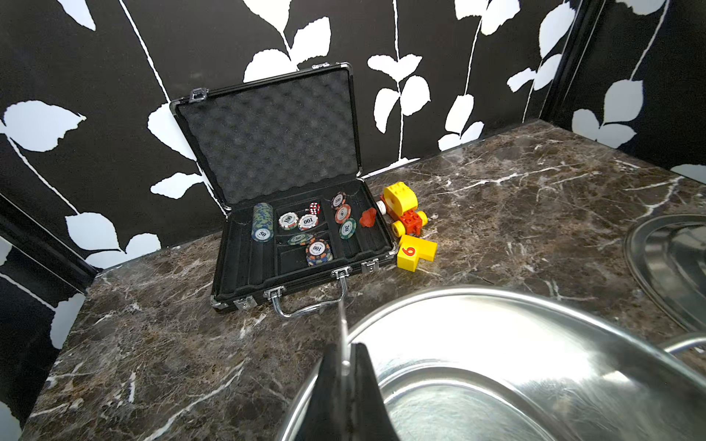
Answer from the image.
Q1. For the log: distance between the poker case at column 245, row 264 and the spot at pixel column 160, row 219 in centimetres?
A1. 24

Q2. whether the pot at column 496, row 296 is farther from the viewer than the poker case at column 245, row 264
A2. no

Q3. distance the pot at column 496, row 296 and the spot at pixel column 467, row 74
(in centimetres)
A3. 55

Q4. Nearer to camera: the spot at pixel column 196, row 366, or the spot at pixel column 467, row 74?
A4. spot at pixel column 196, row 366

Q5. How far away from the viewer does the spot at pixel column 390, row 33 sit in centimetres?
A5. 47

